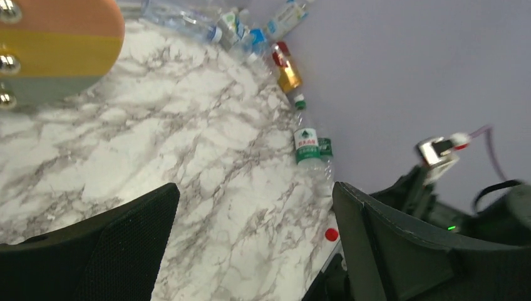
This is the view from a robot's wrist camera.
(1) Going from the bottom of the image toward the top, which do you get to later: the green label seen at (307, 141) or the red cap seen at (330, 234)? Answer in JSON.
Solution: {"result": "the green label"}
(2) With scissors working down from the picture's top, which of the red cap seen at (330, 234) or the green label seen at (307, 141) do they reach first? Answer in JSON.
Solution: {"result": "the green label"}
